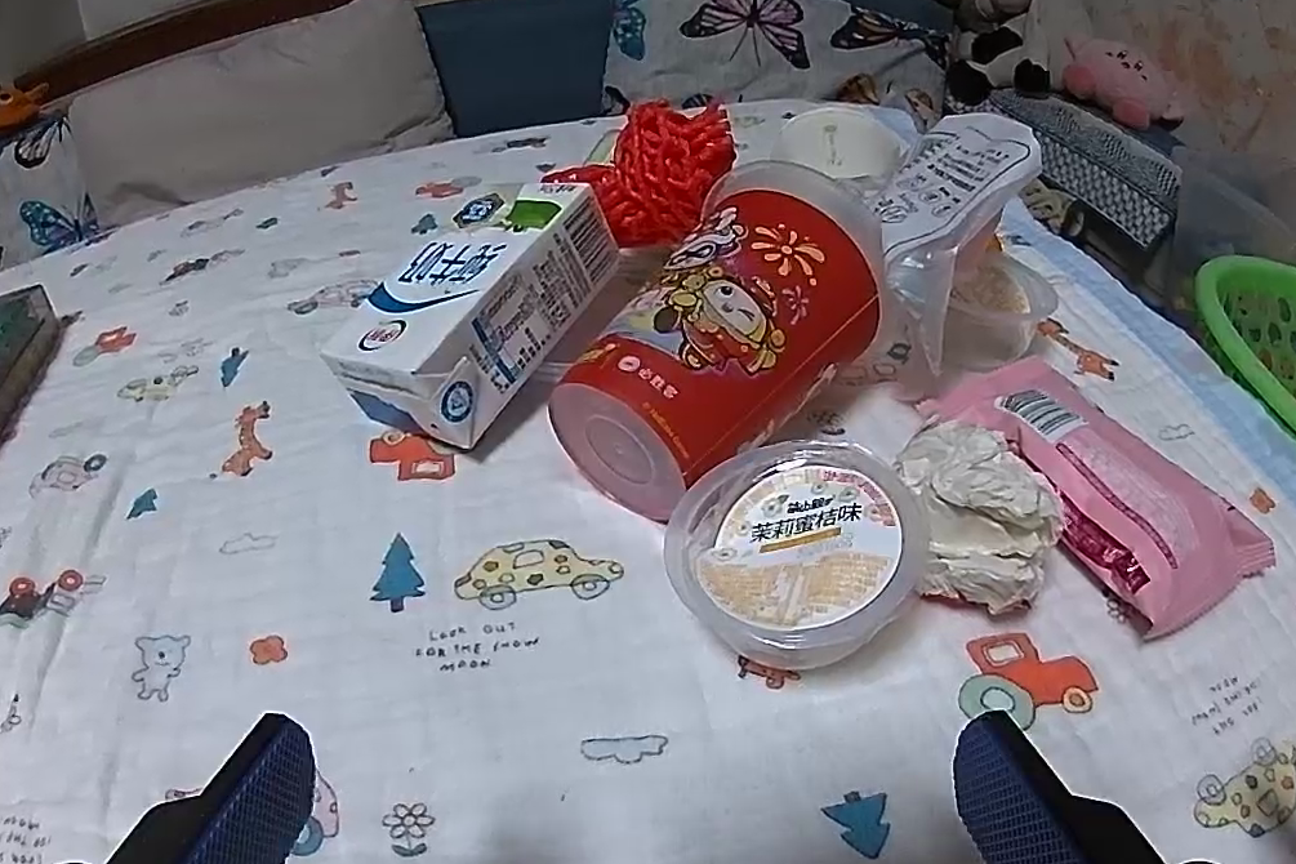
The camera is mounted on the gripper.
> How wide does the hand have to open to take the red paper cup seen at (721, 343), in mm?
63 millimetres
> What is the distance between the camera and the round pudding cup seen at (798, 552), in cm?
20.7 centimetres
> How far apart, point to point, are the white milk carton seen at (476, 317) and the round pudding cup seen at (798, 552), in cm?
13.7 centimetres
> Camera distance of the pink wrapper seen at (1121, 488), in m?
0.221 metres
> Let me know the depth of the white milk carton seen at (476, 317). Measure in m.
0.266 metres
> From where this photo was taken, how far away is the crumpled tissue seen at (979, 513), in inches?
7.8 inches
